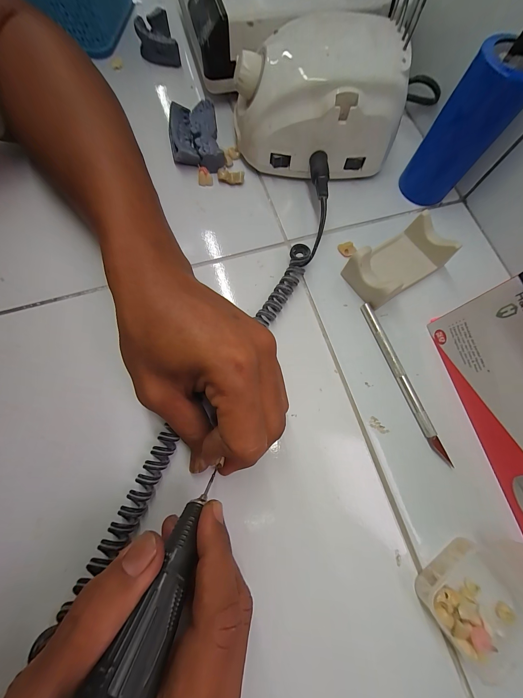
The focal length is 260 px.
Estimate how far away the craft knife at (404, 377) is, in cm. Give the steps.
Edges: (363, 303), (447, 464)
True span across the view ≈ 14.8 cm
Apparent span = sqrt((447 - 363)^2 + (464 - 303)^2) = 182 px
Distance = focal length * true span / apparent span = 260 * 14.8 / 182 = 21.1 cm
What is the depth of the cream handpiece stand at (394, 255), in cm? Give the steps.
Edges: (363, 301), (456, 242)
True span across the view ≈ 9.6 cm
Apparent span = sqrt((456 - 363)^2 + (301 - 242)^2) = 110 px
Distance = focal length * true span / apparent span = 260 * 9.6 / 110 = 22.7 cm
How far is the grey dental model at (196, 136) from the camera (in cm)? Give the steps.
Edges: (202, 100), (216, 172)
True span across the view ≈ 7.2 cm
Apparent span = sqrt((216 - 202)^2 + (172 - 100)^2) = 73 px
Distance = focal length * true span / apparent span = 260 * 7.2 / 73 = 25.6 cm
